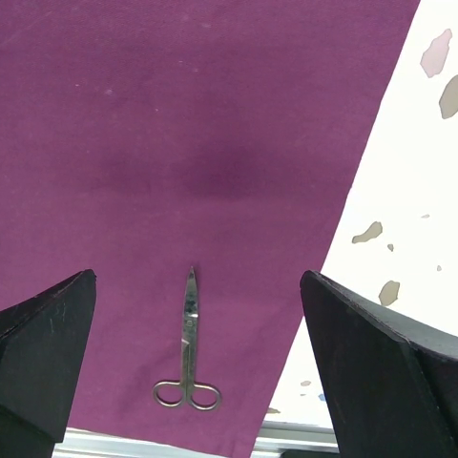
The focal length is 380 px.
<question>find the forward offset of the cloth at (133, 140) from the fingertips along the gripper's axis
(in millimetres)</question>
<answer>88</answer>
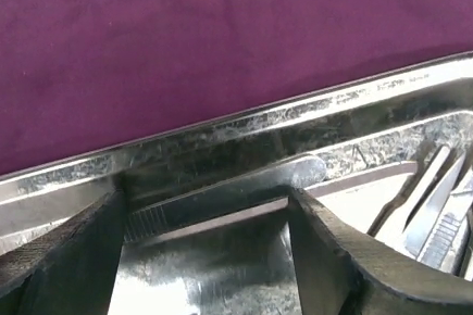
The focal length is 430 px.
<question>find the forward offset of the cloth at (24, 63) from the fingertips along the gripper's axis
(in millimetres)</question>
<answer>30</answer>
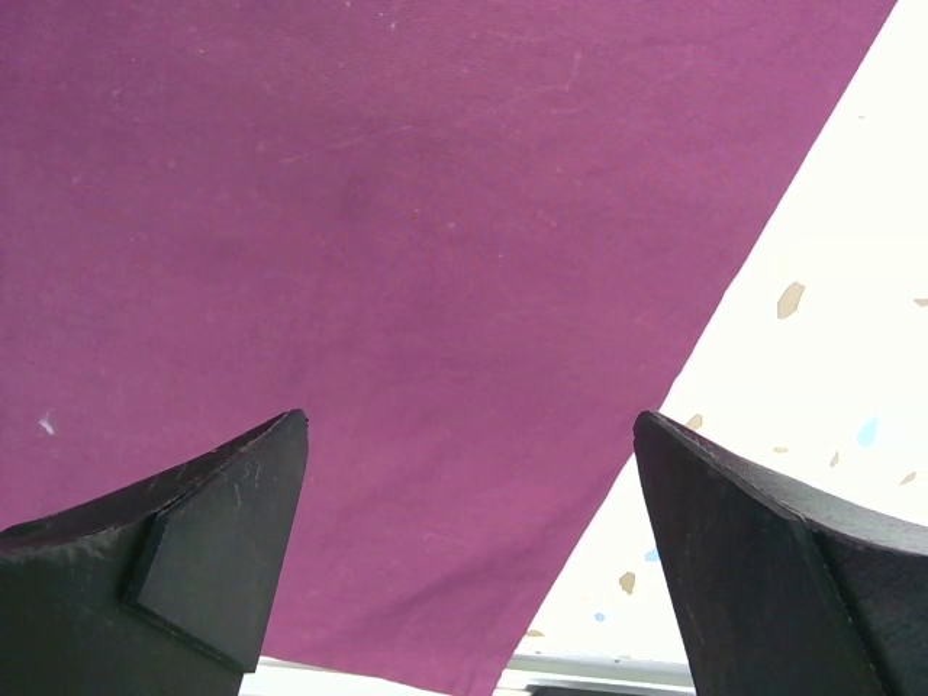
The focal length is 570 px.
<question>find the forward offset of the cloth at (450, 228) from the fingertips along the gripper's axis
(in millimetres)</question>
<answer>122</answer>
